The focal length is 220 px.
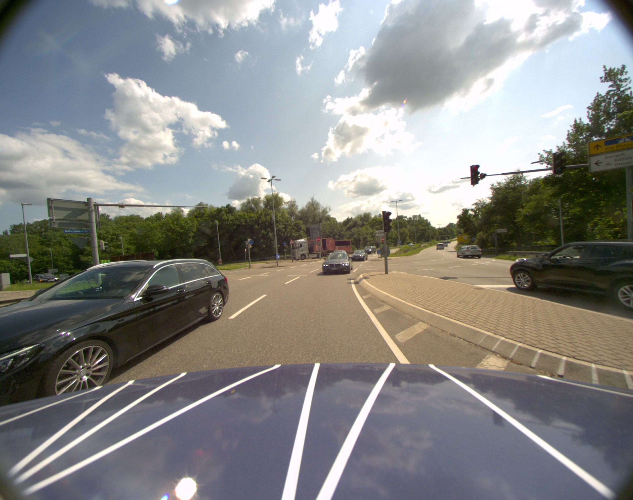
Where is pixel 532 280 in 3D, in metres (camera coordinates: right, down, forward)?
(6.69, 0.87, 6.91)

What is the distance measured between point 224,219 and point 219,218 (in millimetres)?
2148

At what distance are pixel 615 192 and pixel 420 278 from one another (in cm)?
1621

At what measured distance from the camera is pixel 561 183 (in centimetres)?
1646

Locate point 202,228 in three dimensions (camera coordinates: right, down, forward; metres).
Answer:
(-23.88, -5.00, 46.08)

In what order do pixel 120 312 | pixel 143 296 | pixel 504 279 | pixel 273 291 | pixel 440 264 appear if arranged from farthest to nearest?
1. pixel 440 264
2. pixel 504 279
3. pixel 273 291
4. pixel 143 296
5. pixel 120 312

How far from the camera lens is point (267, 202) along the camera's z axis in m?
68.8

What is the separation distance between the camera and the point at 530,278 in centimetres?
703

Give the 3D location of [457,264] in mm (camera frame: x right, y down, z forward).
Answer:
(11720, 1034, 18660)

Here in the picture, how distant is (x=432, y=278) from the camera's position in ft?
38.8

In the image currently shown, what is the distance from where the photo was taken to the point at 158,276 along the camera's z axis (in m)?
3.80

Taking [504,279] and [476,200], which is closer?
[504,279]

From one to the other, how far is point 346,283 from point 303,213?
58.2m

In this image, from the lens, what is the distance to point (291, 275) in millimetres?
16336

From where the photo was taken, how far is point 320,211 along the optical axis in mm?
68840

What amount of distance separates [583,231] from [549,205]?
4.34 meters

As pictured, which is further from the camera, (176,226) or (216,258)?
(216,258)

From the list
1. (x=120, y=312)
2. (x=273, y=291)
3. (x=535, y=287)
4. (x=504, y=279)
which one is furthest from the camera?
(x=504, y=279)

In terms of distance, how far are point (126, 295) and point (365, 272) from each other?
14.0 metres

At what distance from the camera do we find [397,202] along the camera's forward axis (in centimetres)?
4188

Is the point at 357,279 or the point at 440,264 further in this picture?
the point at 440,264

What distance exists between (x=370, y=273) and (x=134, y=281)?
1335 cm

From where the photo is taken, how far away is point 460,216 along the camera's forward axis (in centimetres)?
4848
